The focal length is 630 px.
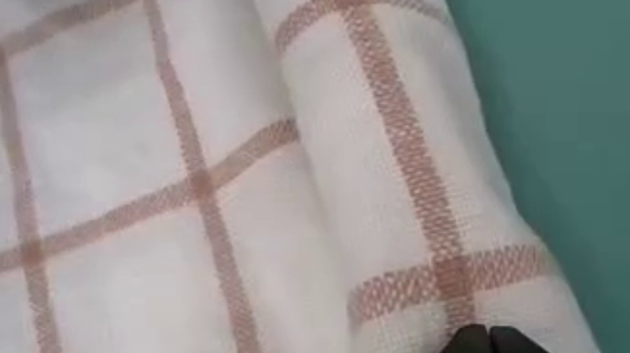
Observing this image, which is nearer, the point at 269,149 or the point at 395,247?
the point at 395,247

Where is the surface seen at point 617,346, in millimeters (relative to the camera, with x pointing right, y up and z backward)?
(74, -42, -141)

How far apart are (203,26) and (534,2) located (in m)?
0.088

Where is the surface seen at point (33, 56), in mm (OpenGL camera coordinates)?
(-76, 32, -193)

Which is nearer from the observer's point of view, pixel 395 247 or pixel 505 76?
pixel 395 247

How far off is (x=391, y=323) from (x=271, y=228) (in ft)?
0.171

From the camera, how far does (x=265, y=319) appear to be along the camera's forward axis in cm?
15.2

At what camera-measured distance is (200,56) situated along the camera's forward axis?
174 millimetres

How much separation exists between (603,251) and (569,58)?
0.052 meters

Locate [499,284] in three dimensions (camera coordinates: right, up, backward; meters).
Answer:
(0.034, -0.020, -0.109)

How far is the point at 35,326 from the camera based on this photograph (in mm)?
173

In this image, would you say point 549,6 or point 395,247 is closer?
point 395,247

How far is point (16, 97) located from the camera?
0.628 feet

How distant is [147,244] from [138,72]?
0.047 meters

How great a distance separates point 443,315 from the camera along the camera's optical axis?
0.360 ft

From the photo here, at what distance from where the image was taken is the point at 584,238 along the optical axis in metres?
0.150

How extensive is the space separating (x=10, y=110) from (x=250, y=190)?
0.247 ft

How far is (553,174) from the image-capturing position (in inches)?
6.14

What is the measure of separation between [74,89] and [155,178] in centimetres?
3.6

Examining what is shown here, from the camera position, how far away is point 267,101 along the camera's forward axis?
164 millimetres

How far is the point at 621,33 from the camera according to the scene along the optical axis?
0.519 ft
